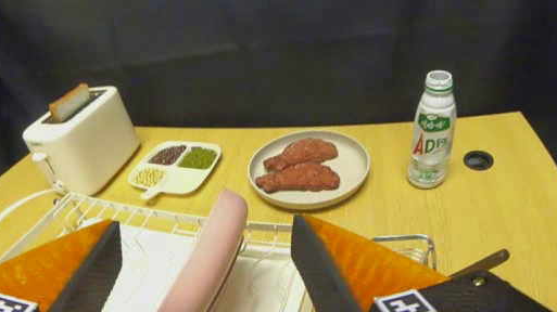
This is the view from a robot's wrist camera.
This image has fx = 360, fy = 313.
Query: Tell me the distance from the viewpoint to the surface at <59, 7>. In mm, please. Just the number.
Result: 696
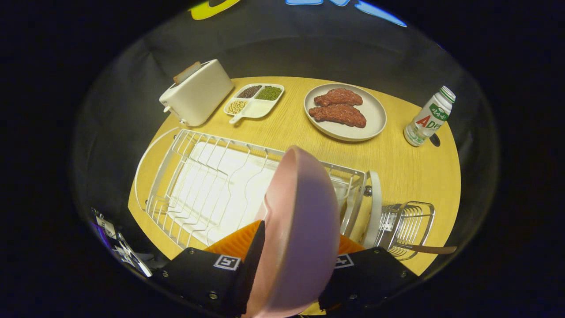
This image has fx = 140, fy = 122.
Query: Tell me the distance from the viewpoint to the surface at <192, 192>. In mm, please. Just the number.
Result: 279
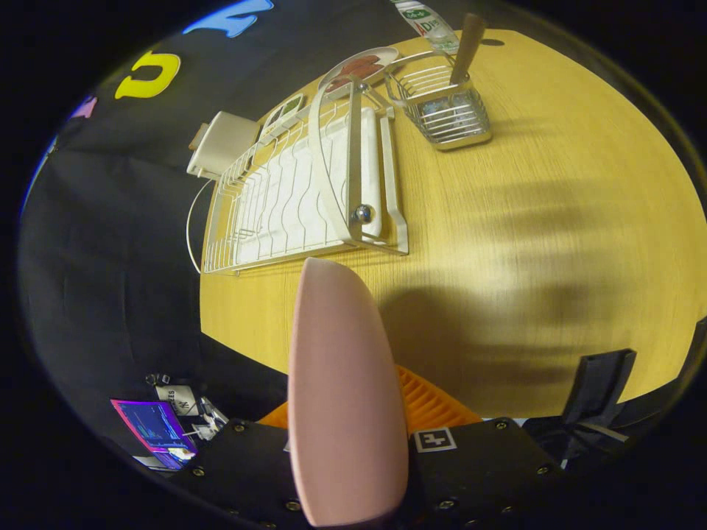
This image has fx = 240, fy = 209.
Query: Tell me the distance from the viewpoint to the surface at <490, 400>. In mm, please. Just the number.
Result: 147
